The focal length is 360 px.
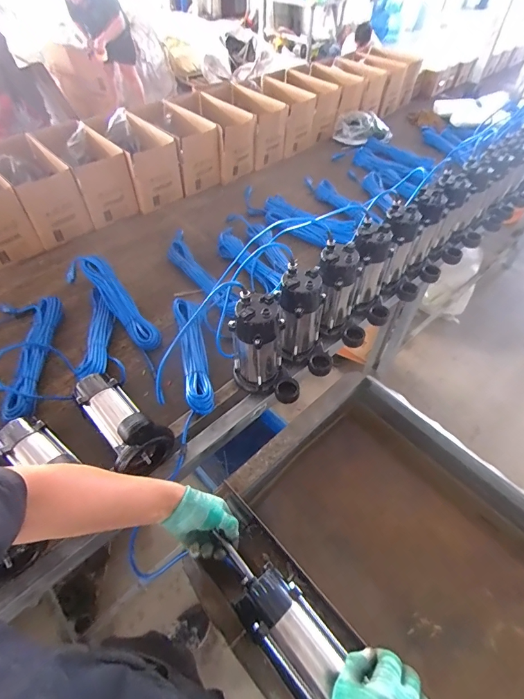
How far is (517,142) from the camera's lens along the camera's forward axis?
47.11 inches

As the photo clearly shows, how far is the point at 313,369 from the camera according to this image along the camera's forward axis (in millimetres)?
846

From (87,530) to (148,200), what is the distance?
1.122 meters

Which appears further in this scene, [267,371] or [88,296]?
[88,296]

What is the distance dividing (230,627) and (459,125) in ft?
7.090

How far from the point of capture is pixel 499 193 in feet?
4.120

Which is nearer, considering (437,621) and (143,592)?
(437,621)

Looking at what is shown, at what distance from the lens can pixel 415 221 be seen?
91.2cm

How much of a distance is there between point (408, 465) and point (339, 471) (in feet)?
0.587

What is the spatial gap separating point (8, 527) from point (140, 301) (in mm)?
826

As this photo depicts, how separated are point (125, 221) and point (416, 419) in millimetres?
1107

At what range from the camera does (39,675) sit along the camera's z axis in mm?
252

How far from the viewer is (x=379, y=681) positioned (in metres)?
0.411

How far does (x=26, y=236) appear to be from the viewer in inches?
43.10

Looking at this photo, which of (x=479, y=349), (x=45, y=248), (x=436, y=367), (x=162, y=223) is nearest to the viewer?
(x=45, y=248)

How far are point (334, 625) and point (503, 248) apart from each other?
2.352 metres

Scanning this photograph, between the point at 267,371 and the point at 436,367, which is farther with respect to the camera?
the point at 436,367

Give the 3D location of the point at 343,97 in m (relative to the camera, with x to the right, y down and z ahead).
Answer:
(0.361, -1.119, 1.604)

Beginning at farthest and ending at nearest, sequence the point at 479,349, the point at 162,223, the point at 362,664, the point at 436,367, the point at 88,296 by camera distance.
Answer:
the point at 479,349
the point at 436,367
the point at 162,223
the point at 88,296
the point at 362,664

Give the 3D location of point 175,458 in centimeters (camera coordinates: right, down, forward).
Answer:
(-17.7, 22.4, 74.1)

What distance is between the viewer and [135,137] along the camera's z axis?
128.1 centimetres

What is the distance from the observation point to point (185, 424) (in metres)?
0.785

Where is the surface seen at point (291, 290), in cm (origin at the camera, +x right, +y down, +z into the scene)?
(6.1, -12.4, 75.4)
